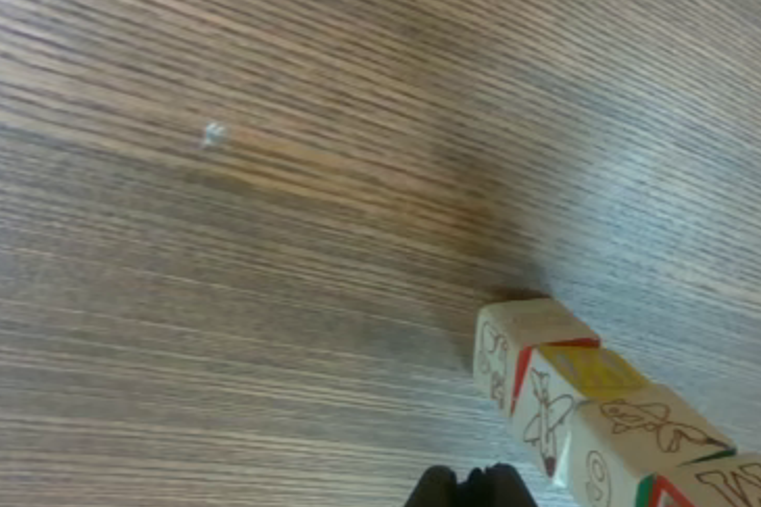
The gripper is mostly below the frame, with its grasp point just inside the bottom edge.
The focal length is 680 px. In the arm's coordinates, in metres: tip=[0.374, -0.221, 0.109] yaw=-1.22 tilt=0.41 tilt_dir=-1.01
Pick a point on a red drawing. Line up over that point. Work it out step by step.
Red drawing: at (632, 416)
Where the gripper would land: (311, 234)
Offset right in the image ≈ 0.067 m
Offset up in the image ≈ -0.034 m
Image right, in the arm's axes = (cos(yaw), sin(yaw)) = (cos(-1.22), sin(-1.22)) = (0.344, -0.939)
Image up, in the arm's axes = (-sin(yaw), cos(yaw)) = (0.939, 0.344)
Move = offset right · image right + offset up · image up = 0.067 · (0.344, -0.939) + (-0.034) · (0.939, 0.344) = (-0.009, -0.075) m
Goal = tip + move = (0.374, -0.221) + (-0.009, -0.075) = (0.365, -0.296) m
Distance to move = √((-0.009)² + (-0.075)²) = 0.076 m
Lined up already (within 0.02 m)? 0.076 ≥ 0.02, so no
